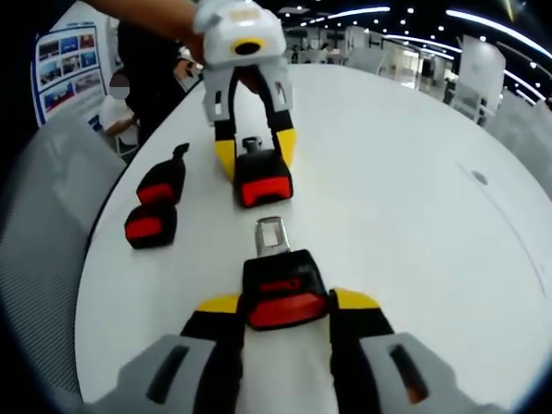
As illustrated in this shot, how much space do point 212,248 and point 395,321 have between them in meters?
0.15

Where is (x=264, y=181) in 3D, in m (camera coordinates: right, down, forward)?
(-0.010, -0.021, 0.167)

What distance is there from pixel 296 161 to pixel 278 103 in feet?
0.25

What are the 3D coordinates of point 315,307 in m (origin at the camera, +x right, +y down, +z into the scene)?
(0.021, 0.055, 0.096)

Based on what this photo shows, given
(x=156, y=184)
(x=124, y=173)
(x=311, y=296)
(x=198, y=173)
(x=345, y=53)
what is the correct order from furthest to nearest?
1. (x=345, y=53)
2. (x=124, y=173)
3. (x=198, y=173)
4. (x=156, y=184)
5. (x=311, y=296)

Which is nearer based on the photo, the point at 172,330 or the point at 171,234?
the point at 172,330

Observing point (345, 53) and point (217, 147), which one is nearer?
point (217, 147)

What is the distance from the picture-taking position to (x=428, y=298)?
0.343 ft

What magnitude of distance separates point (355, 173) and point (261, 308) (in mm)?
180

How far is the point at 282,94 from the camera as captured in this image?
0.605ft

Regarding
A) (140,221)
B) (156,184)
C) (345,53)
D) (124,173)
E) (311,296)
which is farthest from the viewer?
(345,53)

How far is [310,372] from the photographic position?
0.09m

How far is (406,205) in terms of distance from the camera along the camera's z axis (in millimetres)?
173

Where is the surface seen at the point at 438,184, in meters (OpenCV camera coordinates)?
(0.214, -0.030, 0.191)

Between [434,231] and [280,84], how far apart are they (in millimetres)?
220

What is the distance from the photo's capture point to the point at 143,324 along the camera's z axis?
0.11 meters

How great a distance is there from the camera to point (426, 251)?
0.13m

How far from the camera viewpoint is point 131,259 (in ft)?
0.49

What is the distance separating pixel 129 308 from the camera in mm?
115

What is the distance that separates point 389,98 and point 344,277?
24.63 inches

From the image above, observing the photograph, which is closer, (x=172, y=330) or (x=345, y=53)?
(x=172, y=330)

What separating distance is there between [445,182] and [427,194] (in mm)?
57

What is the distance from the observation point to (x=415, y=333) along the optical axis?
89 millimetres
